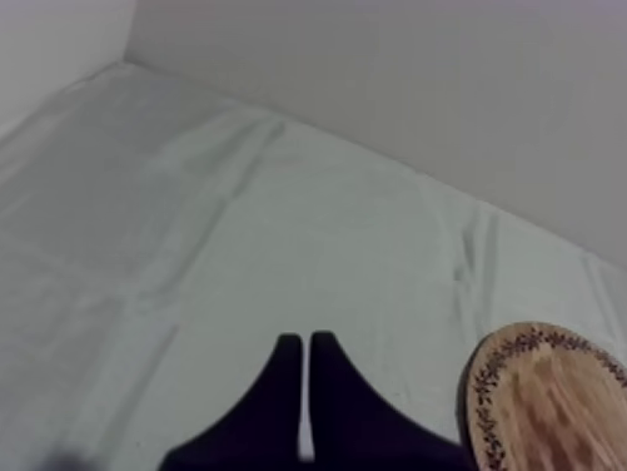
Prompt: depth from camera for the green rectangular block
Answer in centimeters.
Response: no green rectangular block in view

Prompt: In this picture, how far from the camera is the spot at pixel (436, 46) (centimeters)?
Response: 60.2 cm

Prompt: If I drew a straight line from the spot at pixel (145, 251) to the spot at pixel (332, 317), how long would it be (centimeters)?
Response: 16.7 cm

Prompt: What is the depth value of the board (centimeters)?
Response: 41.7 cm

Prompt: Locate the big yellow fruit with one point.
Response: not found

